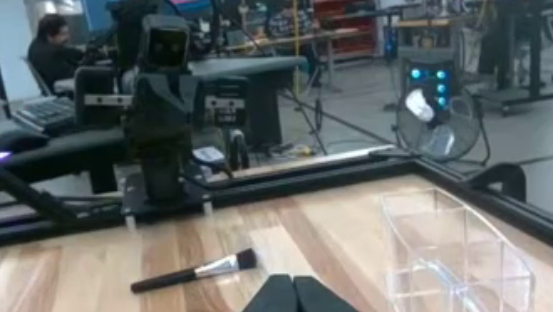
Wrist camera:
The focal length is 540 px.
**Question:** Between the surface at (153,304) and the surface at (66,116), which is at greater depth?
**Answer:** I think the surface at (66,116).

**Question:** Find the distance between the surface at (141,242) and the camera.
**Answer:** I'd estimate 662 mm.

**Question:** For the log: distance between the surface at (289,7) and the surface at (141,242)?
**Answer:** Roughly 3730 mm in a straight line.

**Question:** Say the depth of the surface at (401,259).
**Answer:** 541 mm or so.

